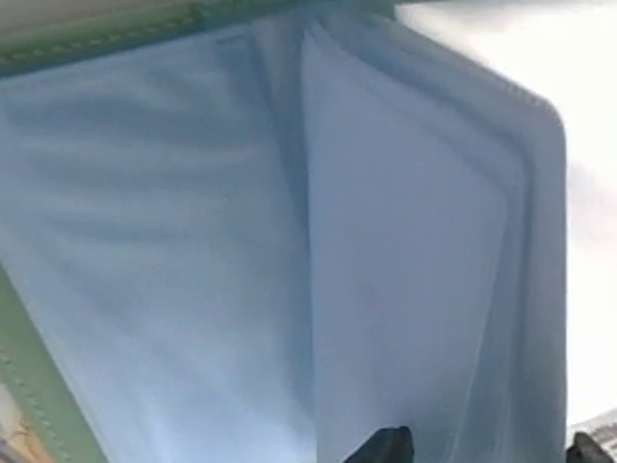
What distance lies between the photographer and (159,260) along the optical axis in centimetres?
17.9

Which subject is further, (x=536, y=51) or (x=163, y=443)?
(x=163, y=443)

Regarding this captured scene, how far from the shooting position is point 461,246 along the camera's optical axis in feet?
0.438

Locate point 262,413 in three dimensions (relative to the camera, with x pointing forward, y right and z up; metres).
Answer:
(0.189, -0.009, -0.039)

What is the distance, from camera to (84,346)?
0.611ft

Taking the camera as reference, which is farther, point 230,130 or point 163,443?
point 163,443

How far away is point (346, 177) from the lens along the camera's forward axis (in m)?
0.154

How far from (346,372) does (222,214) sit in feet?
0.126

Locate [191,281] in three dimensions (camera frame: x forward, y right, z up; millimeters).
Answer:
(180, -22, -10)

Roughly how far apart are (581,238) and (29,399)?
0.385 feet

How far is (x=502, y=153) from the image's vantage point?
0.403 feet

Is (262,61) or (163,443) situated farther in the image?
(163,443)

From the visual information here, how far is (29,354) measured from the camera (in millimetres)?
187

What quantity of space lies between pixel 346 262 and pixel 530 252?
0.042 m

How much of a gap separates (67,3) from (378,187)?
0.194 ft

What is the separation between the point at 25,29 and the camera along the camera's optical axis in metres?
0.161

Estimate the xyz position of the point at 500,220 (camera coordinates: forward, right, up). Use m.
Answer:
(0.125, 0.028, 0.002)

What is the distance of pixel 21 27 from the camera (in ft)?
0.528

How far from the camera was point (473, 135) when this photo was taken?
12.6cm

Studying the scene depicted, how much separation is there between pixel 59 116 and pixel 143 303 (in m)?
0.038

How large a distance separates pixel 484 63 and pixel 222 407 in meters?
0.090
